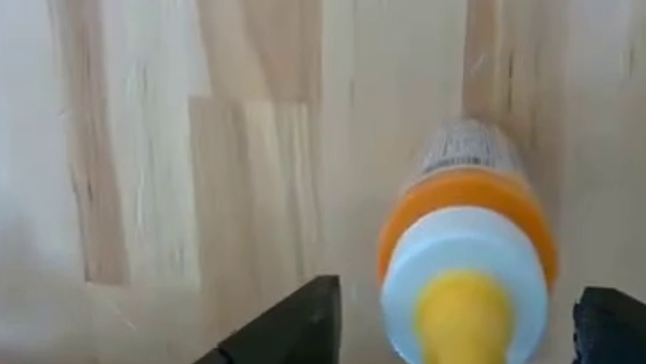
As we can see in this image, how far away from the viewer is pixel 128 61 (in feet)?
0.64

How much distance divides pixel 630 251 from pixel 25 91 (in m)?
0.21

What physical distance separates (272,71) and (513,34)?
0.249 ft

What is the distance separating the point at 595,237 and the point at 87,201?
172 millimetres

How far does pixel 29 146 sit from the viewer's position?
209 mm

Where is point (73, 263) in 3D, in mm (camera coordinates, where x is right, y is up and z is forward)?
(-87, -29, 216)

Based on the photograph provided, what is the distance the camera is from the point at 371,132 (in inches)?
7.28

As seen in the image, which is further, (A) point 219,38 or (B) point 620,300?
(A) point 219,38

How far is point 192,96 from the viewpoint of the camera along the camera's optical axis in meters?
0.19

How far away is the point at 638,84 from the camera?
16.5 centimetres

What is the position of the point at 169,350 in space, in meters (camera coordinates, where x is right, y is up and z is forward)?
(-0.055, -0.062, 0.218)

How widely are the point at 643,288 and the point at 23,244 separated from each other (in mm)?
215

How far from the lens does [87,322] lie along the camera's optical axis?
8.70 inches

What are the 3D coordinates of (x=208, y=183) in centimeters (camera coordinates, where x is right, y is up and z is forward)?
(-3.7, -0.1, 20.0)

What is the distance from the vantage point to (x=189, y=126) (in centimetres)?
19.6

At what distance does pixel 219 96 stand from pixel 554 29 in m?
0.11

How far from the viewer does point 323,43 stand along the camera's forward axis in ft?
0.60

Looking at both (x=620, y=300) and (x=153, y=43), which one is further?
(x=153, y=43)

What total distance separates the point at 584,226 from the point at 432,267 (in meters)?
0.11

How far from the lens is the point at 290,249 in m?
0.20
